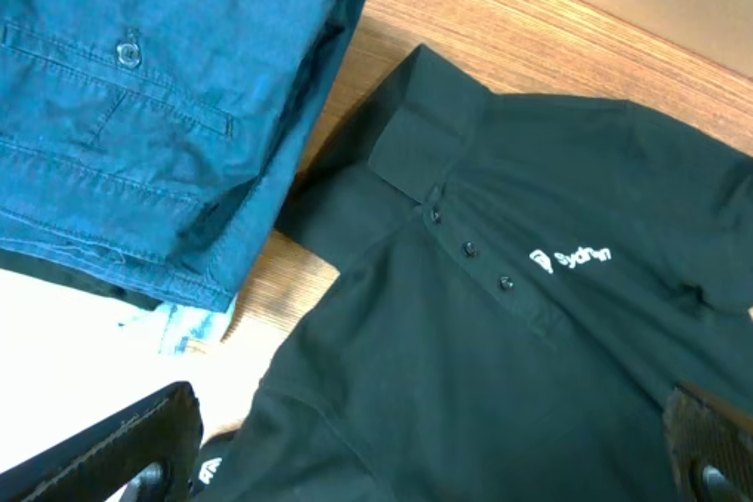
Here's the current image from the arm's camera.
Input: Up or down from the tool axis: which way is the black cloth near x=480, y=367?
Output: down
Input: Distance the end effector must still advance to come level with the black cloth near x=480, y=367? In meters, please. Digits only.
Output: 0.217
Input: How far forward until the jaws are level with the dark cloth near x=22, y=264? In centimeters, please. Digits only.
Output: 19.4
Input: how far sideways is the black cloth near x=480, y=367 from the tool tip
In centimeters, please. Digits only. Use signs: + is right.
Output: 3.5
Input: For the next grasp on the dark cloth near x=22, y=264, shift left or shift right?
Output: left
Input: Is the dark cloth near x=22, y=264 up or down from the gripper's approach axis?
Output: down
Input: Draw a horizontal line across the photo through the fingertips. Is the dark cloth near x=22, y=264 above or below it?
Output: above
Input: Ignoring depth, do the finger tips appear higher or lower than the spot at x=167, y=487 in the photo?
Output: higher
